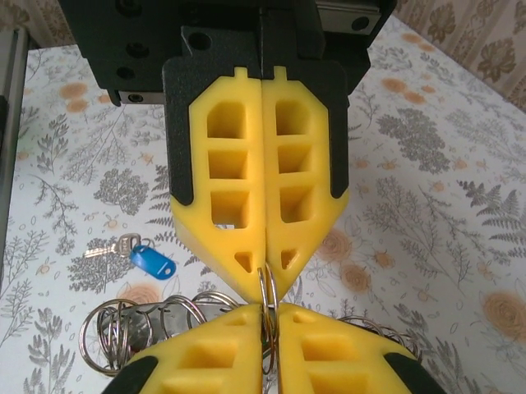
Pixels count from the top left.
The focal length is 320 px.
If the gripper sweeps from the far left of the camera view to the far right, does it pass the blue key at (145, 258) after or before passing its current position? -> Before
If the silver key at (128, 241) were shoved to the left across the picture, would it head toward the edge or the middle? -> The edge
